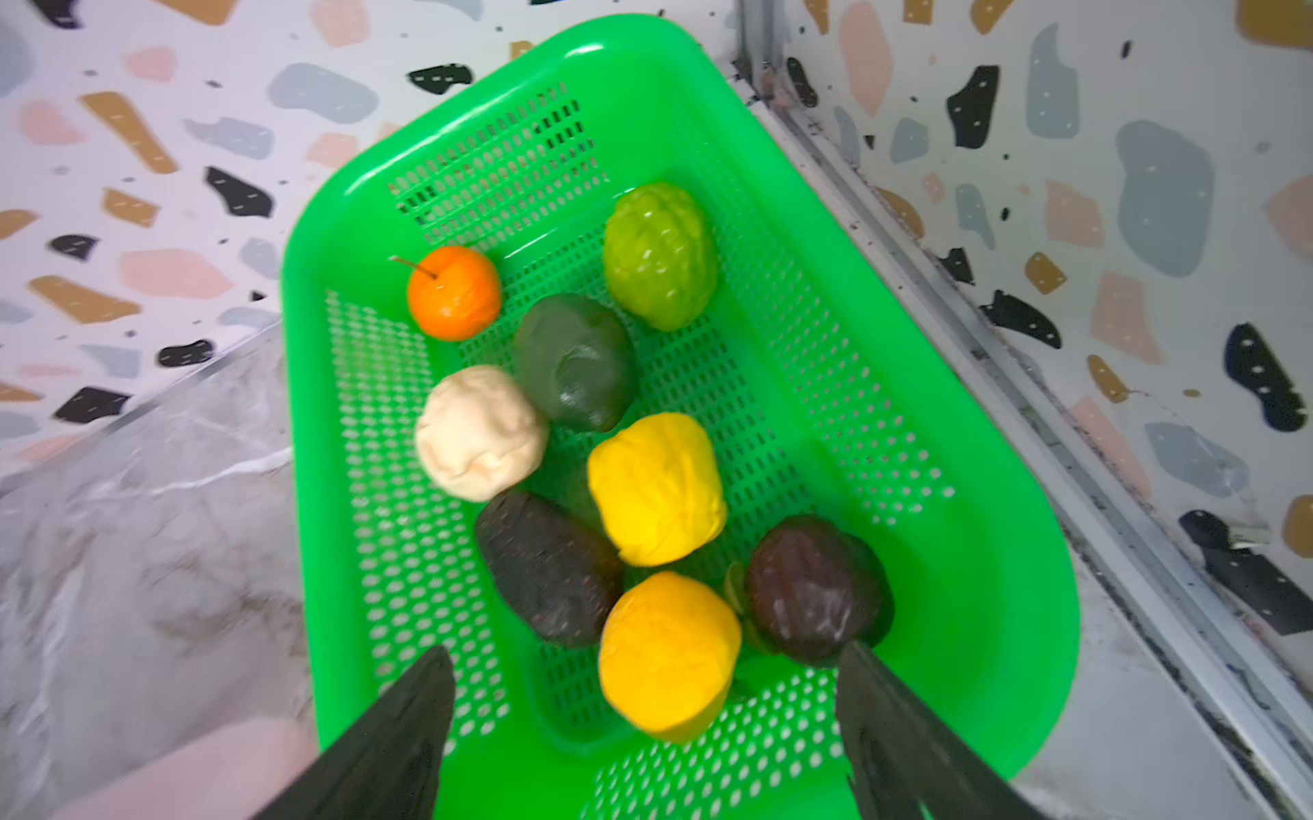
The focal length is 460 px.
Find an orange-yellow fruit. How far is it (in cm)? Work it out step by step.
Location: (667, 682)
Edges: (605, 623), (730, 686)
Span in pixels = √((730 - 605)² + (686 - 623)²) = 140 px
Actual span ≈ 5.6 cm
Depth = focal length × actual span / span in pixels = 460 × 5.6 / 140 = 18.4 cm
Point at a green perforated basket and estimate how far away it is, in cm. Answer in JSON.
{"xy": [959, 497], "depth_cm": 16.1}
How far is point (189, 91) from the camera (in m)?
0.284
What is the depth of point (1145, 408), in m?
0.233
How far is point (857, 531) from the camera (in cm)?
23.4
